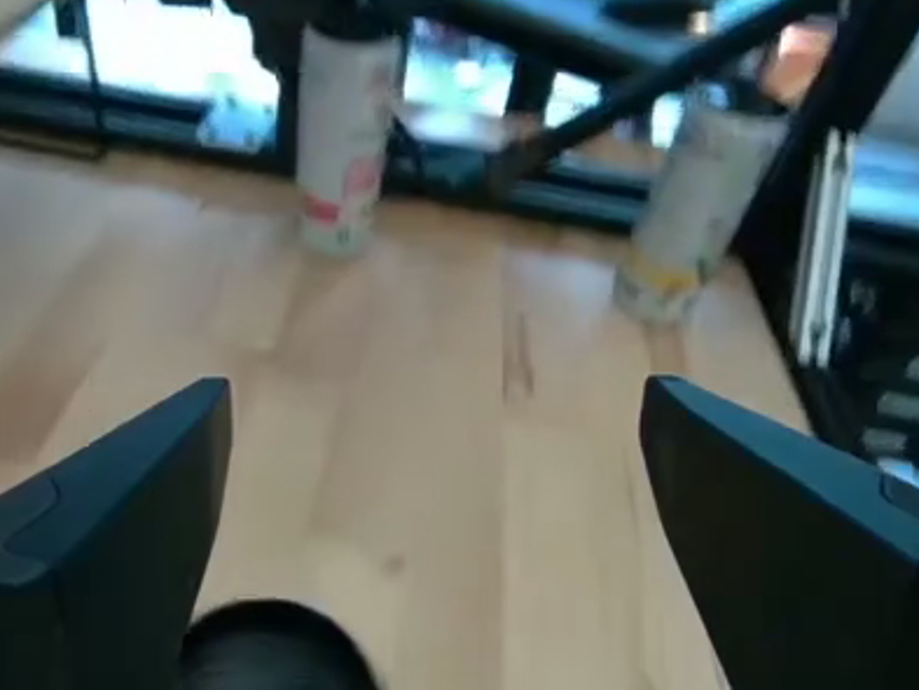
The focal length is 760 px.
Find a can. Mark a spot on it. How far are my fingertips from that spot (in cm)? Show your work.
Where the fingertips would meet: pixel (427, 409), depth ≈ 11.0 cm
Can: pixel (347, 69), depth ≈ 43.3 cm
Forward = object depth - fingertip depth = 43.3 - 11.0 = 32.3 cm
Right of the fingertips ≈ -1.6 cm
Down from the fingertips ≈ -13.8 cm
Distance = √(forward² + right² + down²) = √(32.3² + (-1.6)² + (-13.8)²) = 35.2 cm
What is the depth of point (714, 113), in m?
0.430
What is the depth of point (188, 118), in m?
0.626
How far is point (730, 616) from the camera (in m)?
0.084
